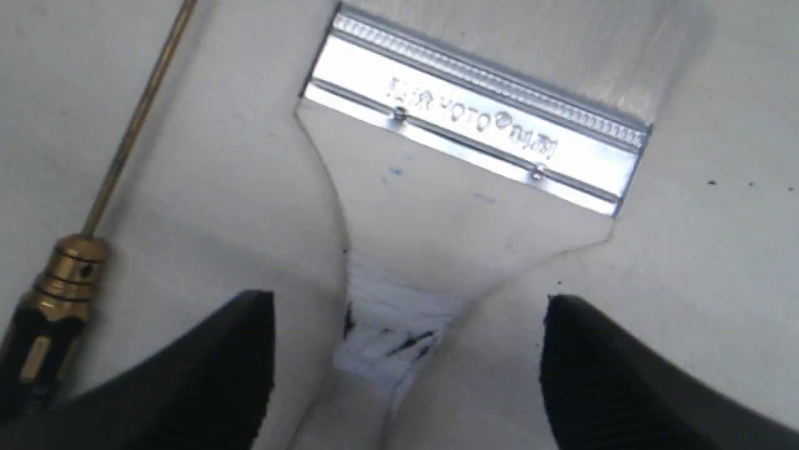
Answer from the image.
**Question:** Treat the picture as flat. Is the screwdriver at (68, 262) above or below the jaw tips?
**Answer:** Above.

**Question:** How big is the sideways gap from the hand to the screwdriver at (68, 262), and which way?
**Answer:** 9.0 cm to the left.

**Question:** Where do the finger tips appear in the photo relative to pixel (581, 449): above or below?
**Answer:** Above.

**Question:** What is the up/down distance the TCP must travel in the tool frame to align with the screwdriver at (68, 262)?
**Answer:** 0.2 cm up.

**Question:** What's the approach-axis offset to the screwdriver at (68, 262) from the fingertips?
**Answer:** About 3.0 cm.

